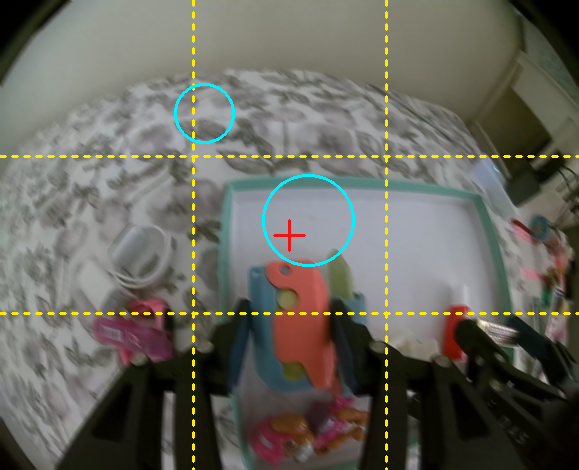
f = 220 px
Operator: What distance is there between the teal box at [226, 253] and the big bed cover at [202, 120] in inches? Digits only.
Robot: 6.6
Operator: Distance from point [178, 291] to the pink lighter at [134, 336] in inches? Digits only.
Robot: 2.1
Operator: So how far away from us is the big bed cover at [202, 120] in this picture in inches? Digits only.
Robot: 8.1
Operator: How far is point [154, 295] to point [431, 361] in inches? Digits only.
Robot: 7.4
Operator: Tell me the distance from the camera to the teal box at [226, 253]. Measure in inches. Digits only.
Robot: 5.8
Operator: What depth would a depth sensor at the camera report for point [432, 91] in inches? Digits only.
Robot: 12.5
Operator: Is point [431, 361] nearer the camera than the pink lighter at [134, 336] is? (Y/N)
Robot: Y.
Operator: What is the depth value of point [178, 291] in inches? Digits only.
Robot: 6.3
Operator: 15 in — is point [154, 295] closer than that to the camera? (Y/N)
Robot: Y.
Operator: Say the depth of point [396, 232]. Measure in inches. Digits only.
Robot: 7.6
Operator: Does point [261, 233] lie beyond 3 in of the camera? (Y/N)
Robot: Y.
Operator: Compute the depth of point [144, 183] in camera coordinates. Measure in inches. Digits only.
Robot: 7.5
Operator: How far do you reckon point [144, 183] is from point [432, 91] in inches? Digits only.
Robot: 21.8
